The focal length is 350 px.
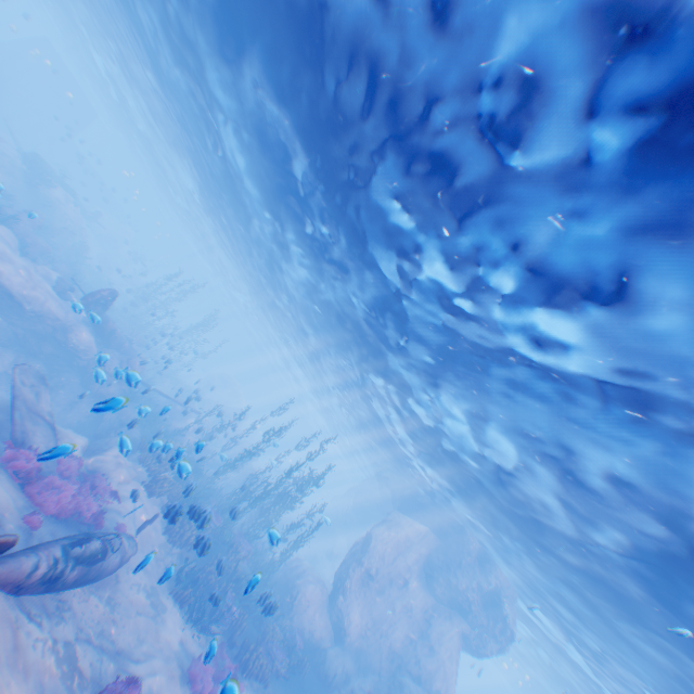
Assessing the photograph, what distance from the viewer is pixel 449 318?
446 inches

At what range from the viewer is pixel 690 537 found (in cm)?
845

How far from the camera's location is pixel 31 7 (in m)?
53.1

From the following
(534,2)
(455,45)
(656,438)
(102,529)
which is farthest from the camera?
(102,529)

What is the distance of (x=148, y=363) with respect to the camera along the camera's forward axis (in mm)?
18859

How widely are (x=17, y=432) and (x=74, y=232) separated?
2781 cm

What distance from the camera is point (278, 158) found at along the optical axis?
1479 centimetres

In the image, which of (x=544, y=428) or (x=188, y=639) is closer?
(x=544, y=428)

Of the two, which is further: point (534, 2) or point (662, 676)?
point (662, 676)

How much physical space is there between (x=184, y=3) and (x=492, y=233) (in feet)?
51.2

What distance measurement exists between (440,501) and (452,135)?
80.2 feet

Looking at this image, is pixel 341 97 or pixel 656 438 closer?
pixel 656 438

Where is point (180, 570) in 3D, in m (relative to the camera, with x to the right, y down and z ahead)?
(-6.52, 8.78, 13.60)

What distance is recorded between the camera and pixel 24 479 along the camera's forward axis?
9266 millimetres

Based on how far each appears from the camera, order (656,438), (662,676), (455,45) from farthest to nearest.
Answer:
(662,676)
(656,438)
(455,45)

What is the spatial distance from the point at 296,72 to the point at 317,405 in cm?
4328

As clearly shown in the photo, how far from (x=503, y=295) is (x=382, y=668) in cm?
2147

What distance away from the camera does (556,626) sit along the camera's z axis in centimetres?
2038

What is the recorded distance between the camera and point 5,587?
19.7 ft

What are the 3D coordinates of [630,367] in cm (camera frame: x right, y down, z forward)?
(584, 41, 715)

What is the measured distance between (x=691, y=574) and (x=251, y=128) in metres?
21.3

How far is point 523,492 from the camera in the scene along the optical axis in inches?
558

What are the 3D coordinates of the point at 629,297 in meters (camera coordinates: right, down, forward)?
(5.19, -0.91, 6.38)
